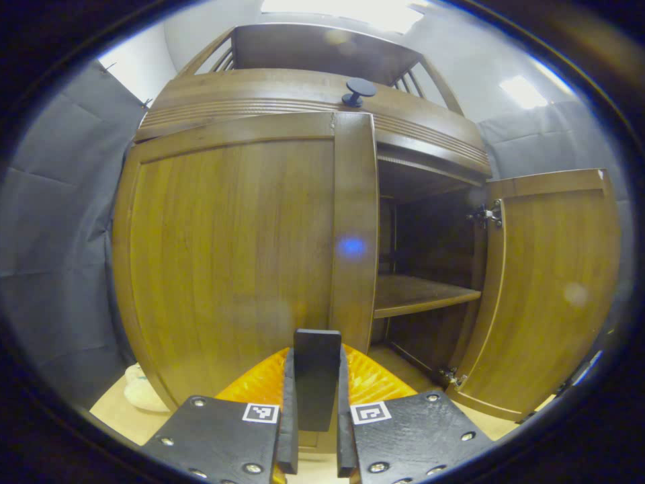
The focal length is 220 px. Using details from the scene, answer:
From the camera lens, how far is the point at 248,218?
163mm

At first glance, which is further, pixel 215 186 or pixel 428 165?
pixel 428 165

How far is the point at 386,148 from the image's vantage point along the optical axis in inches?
10.93

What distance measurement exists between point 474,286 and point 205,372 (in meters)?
0.48

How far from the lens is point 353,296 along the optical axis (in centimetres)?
16.1

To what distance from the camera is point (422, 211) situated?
1.826ft

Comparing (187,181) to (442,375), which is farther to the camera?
(442,375)

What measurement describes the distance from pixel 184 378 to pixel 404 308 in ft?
1.03

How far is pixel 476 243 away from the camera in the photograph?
36.7 cm

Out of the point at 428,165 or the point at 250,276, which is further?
the point at 428,165

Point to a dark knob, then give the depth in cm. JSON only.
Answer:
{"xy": [356, 90], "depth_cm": 22.0}

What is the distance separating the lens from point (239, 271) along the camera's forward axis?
0.531ft

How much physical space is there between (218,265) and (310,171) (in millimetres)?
116

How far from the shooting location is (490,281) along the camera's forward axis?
1.007ft

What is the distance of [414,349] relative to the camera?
0.53m

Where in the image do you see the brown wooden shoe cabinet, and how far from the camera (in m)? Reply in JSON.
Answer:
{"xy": [308, 84], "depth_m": 0.241}

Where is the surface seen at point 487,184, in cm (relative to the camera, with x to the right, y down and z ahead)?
(33.6, -13.2, 32.5)

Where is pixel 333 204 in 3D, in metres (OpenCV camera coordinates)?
(0.009, -0.033, 0.165)

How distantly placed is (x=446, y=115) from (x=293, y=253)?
1.445 ft
